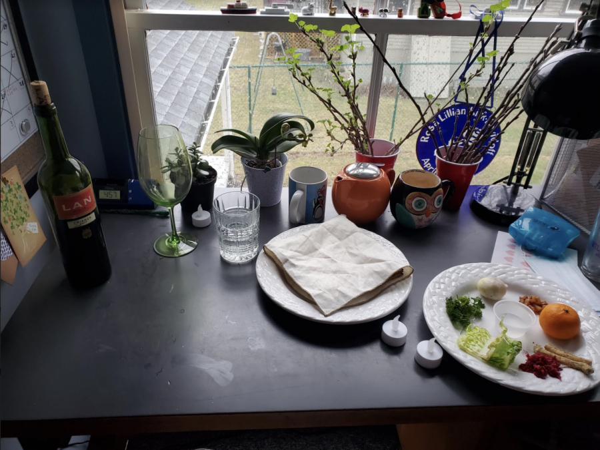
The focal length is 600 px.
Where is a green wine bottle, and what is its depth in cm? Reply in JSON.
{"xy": [69, 199], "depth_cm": 88.1}
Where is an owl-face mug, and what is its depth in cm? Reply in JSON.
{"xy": [419, 197], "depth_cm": 110.9}
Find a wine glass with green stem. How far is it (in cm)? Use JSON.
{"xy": [165, 181], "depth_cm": 101.2}
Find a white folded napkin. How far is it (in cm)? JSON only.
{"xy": [336, 265], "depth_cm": 99.4}
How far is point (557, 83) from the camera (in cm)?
88.8
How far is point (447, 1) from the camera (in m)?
1.260
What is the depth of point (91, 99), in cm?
116.7
